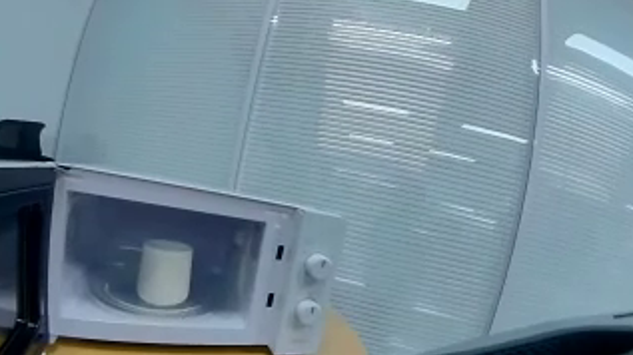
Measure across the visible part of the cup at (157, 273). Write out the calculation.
Real span ≈ 8.5 cm
Endpoints: (138, 271), (190, 278)
Apparent span = √((190 - 138)² + (278 - 271)²) = 52 px
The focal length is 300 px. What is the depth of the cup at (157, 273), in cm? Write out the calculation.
Distance from the camera = focal length · real span / apparent span = 300 · 8.5 / 52 = 49.0 cm
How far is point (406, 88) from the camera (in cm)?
106.3
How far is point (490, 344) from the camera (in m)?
0.09
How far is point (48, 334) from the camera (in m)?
0.33
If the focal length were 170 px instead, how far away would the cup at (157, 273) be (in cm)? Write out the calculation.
Distance from the camera = focal length · real span / apparent span = 170 · 8.5 / 52 = 27.8 cm
